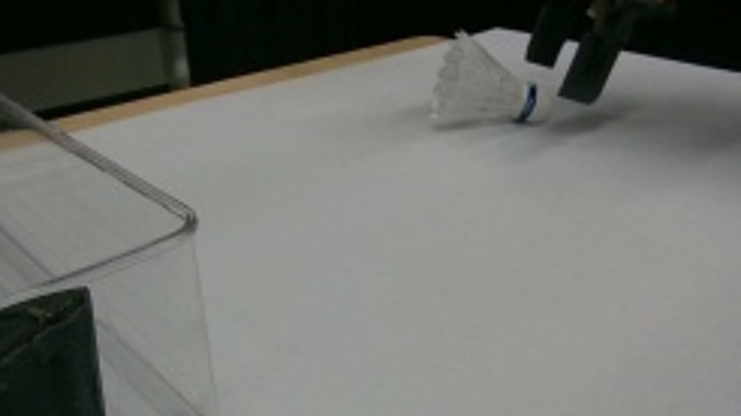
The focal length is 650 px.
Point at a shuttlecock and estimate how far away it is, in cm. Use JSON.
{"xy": [483, 85], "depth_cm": 42.1}
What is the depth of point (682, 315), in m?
0.261
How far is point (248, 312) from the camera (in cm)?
25.8
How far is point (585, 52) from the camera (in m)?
0.381
